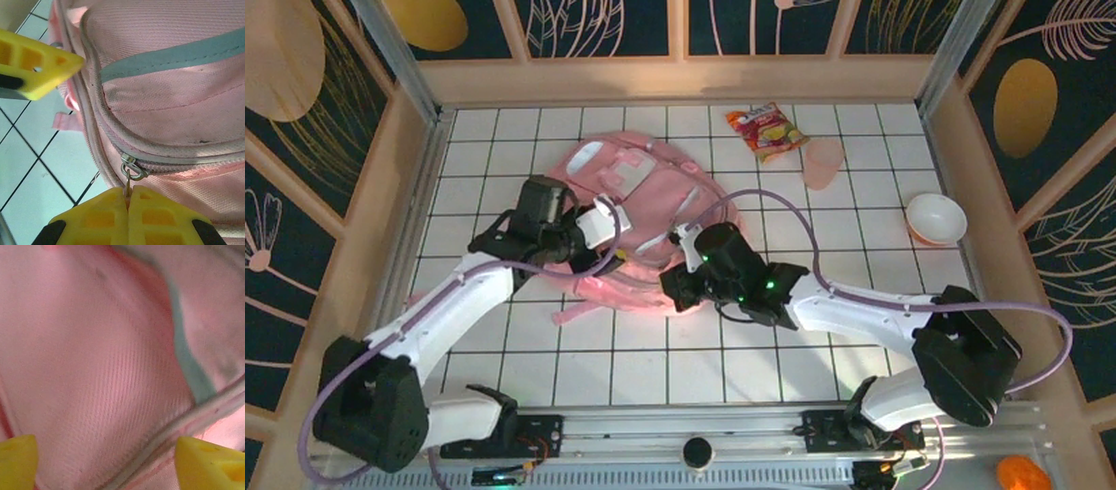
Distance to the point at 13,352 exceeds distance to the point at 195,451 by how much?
about 87 mm
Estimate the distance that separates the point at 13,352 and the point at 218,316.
about 136 mm
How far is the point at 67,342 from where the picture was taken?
about 157 mm
